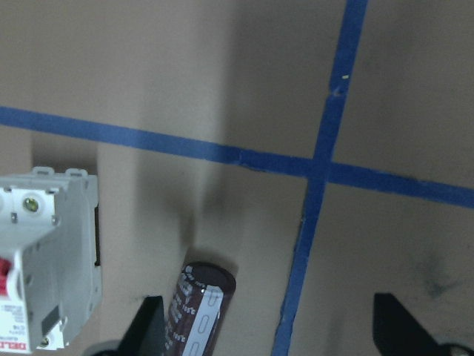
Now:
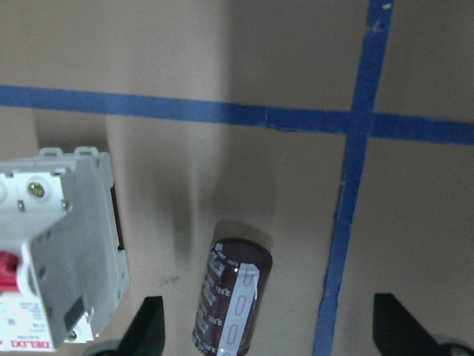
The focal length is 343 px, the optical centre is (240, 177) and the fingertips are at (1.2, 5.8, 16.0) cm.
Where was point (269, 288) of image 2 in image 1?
[231, 310]
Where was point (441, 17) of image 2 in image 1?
[387, 89]
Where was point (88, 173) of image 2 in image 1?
[77, 193]
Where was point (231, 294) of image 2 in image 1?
[196, 312]
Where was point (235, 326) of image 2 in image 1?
[196, 343]
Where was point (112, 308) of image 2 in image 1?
[83, 319]
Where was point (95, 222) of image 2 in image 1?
[78, 238]
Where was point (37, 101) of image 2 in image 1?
[36, 124]
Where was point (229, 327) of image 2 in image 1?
[191, 344]
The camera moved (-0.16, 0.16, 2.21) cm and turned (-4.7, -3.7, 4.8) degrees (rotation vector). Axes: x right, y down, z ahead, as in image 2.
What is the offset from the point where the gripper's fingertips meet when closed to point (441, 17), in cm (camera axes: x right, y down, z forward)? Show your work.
In image 1: (387, 89)
Lens distortion: small
Corrected for the turn = (387, 89) rotated by (4.7, 3.7, -4.8) degrees = (409, 41)
Parallax in x = 409 - 441 = -32 px
Pixels from centre = 409 - 240 = 169 px
Depth = (focal length · move right - pixels from centre · move ahead) / parallax = (343 · (-0.16) - 169 · 2.21) / (-32) = (-54.88 - 373.49) / (-32) = -428.37 / (-32) = 13.4 cm
Right of the camera = (x - centre x) · depth / focal length = (441 - 240) · 13.4 / 343 = 7.9 cm
Down from the camera = (y - centre y) · depth / focal length = (17 - 177) · 13.4 / 343 = -6.3 cm
From the fingertips = (right, down, depth) - fingertips = (7.9, -6.3, 13.4) - (1.2, 5.8, 16.0) = (6.7, -12.1, -2.6) cm
Would the fingertips close on that exact spot? no
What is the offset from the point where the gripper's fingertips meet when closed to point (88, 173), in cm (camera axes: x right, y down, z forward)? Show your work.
In image 1: (77, 193)
Lens distortion: small
Corrected for the turn = (77, 193) rotated by (4.7, 3.7, -4.8) degrees = (104, 177)
Parallax in x = 104 - 88 = 16 px
Pixels from centre = 104 - 240 = -136 px
Depth = (focal length · move right - pixels from centre · move ahead) / parallax = (343 · (-0.16) - (-136) · 2.21) / 16 = (-54.88 - (-300.56)) / 16 = 245.68 / 16 = 15.4 cm
Right of the camera = (x - centre x) · depth / focal length = (88 - 240) · 15.4 / 343 = -6.8 cm
Down from the camera = (y - centre y) · depth / focal length = (173 - 177) · 15.4 / 343 = -0.2 cm
From the fingertips = (right, down, depth) - fingertips = (-6.8, -0.2, 15.4) - (1.2, 5.8, 16.0) = (-8.0, -6.0, -0.6) cm
Would the fingertips close on that exact spot? no
